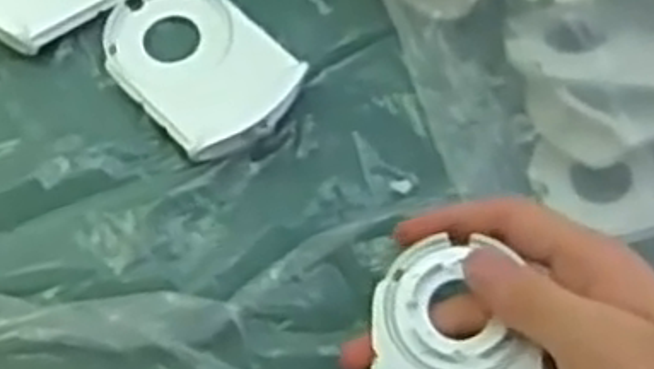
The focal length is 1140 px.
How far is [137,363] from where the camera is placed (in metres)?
0.395

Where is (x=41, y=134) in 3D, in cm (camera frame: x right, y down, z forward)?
(-11.2, -2.0, 44.5)

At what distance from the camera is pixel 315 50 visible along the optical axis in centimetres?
47.3

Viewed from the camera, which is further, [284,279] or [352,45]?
[352,45]

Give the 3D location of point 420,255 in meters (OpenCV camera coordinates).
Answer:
(0.033, 0.025, 0.396)

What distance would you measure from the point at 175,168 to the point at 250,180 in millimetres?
30

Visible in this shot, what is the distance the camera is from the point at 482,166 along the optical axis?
0.429m

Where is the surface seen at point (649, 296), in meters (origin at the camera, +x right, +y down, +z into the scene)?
(0.103, 0.036, 0.364)

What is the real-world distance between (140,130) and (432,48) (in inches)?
4.74

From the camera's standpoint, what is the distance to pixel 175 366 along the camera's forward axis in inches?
15.45

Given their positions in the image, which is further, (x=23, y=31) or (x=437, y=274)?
(x=23, y=31)

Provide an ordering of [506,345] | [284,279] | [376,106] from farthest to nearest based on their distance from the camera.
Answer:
[376,106] → [284,279] → [506,345]

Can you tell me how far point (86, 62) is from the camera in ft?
1.523

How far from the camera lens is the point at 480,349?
382mm

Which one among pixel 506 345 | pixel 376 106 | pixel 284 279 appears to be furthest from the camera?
pixel 376 106

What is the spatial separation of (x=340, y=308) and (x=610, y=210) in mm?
114

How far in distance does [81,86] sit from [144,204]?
6.4 cm

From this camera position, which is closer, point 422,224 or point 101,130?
point 422,224

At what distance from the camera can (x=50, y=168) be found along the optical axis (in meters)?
0.433

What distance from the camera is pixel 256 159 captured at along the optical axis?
452mm

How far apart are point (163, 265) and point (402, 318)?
96 mm

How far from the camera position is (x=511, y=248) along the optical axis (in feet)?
1.298

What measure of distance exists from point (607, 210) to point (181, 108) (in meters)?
0.171
